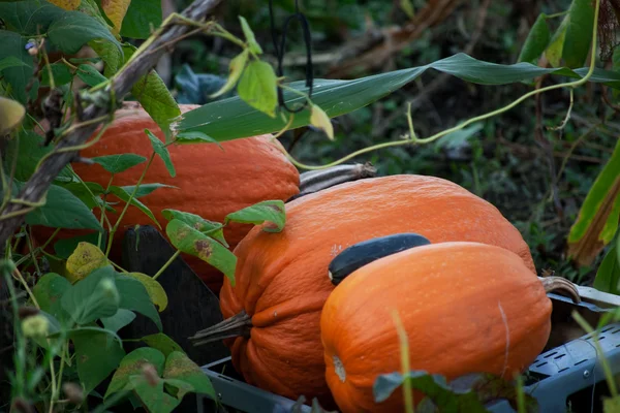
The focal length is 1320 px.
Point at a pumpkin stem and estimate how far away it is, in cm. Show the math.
Position in the image: (333, 178)
Endpoints: (288, 198), (374, 167)
Apparent size = sqrt((374 - 288)**2 + (198 - 167)**2) = 91 px
Real size ~ 12.8 cm
Depth = focal length * real size / apparent size = 1320 * 12.8 / 91 = 185.7 cm
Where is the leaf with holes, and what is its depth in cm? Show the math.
Position in the image: (202, 247)
Endpoints: (167, 224), (234, 268)
Apparent size = sqrt((234 - 167)**2 + (268 - 224)**2) = 80 px
Real size ~ 8.8 cm
Depth = focal length * real size / apparent size = 1320 * 8.8 / 80 = 145.2 cm
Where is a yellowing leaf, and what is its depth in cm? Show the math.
Position in the image: (234, 72)
Endpoints: (213, 97), (247, 50)
Apparent size = sqrt((247 - 213)**2 + (97 - 50)**2) = 58 px
Real size ~ 5.5 cm
Depth = focal length * real size / apparent size = 1320 * 5.5 / 58 = 125.2 cm
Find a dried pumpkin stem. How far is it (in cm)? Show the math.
Position in the image: (224, 329)
Endpoints: (191, 341), (251, 320)
Apparent size = sqrt((251 - 191)**2 + (341 - 320)**2) = 64 px
Real size ~ 7.2 cm
Depth = focal length * real size / apparent size = 1320 * 7.2 / 64 = 148.5 cm
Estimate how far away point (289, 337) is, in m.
1.442
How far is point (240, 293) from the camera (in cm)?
151.2
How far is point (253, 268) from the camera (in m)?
1.493
